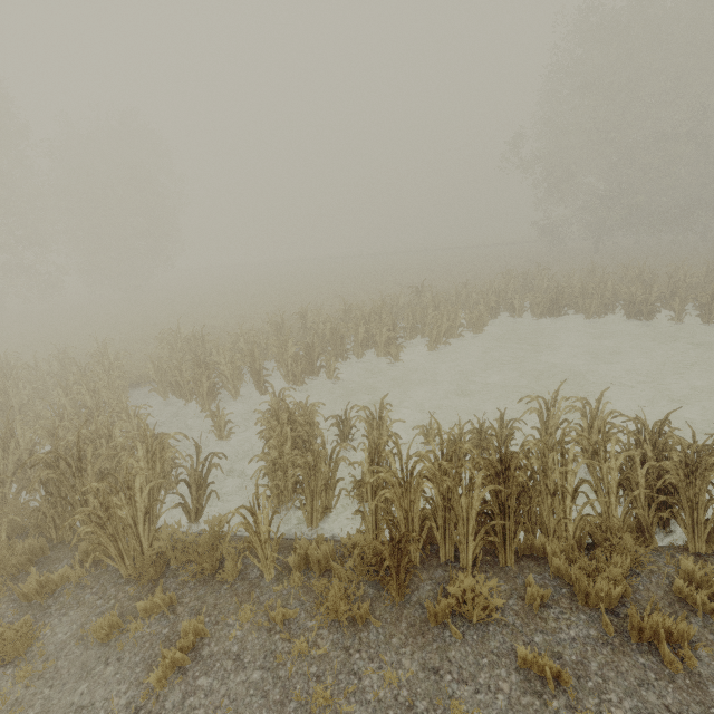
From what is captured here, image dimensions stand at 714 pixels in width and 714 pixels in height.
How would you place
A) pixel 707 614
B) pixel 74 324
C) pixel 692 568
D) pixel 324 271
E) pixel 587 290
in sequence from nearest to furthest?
pixel 707 614 < pixel 692 568 < pixel 587 290 < pixel 74 324 < pixel 324 271

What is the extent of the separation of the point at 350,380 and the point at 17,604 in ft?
30.2

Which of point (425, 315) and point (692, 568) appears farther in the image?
point (425, 315)

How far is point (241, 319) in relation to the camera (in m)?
19.5

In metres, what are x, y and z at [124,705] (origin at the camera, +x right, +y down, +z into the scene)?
(-2.47, 3.70, 3.79)

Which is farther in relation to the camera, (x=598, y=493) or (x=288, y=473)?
(x=288, y=473)

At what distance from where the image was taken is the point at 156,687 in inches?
153

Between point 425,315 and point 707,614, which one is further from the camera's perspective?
point 425,315

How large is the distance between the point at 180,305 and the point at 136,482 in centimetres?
2407

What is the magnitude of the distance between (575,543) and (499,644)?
1.77 meters

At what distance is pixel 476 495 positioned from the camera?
4.75 m

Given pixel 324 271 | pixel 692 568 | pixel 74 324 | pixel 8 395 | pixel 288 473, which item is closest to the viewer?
pixel 692 568

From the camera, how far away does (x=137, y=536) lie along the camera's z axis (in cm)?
527

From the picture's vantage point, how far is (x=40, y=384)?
36.5ft

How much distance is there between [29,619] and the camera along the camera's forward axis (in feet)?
14.5

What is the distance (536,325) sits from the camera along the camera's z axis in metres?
16.7

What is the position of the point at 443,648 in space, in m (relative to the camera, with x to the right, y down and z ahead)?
(0.97, 3.28, 4.01)

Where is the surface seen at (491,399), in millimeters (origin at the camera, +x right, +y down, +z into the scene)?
(4089, 1307, 10859)

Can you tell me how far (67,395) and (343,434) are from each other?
25.3 feet

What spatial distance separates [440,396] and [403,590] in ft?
24.2

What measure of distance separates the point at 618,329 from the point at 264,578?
16745 millimetres

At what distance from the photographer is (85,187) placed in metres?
28.8

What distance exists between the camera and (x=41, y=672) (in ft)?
13.7
